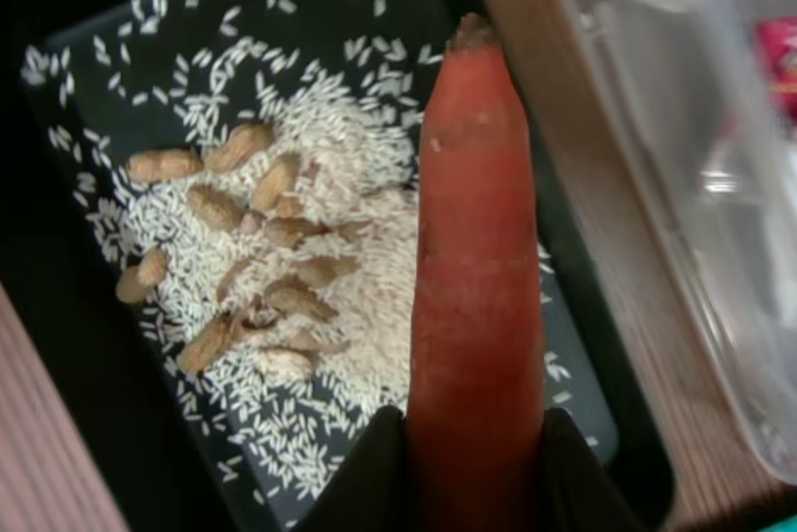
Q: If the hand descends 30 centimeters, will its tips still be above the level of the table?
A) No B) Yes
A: A) No
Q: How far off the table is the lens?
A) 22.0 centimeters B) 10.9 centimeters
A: A) 22.0 centimeters
